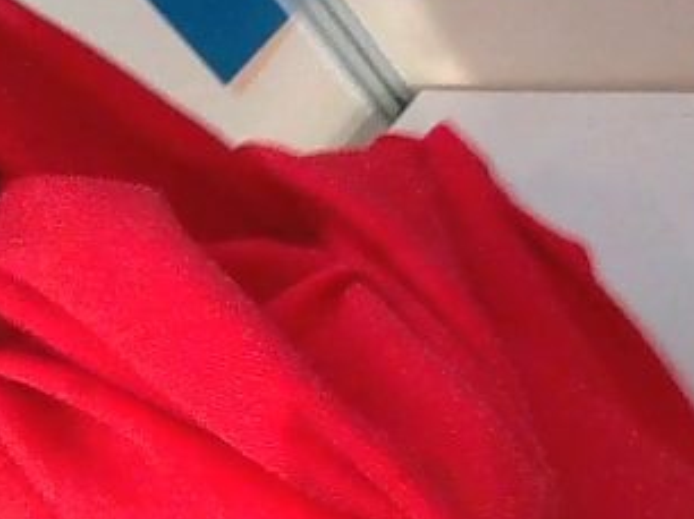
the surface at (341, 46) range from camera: 0.910 meters
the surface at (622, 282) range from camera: 0.558 meters
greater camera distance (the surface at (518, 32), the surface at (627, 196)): the surface at (518, 32)
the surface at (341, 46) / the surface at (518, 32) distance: 0.228 meters
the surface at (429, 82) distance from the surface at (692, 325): 0.468 meters
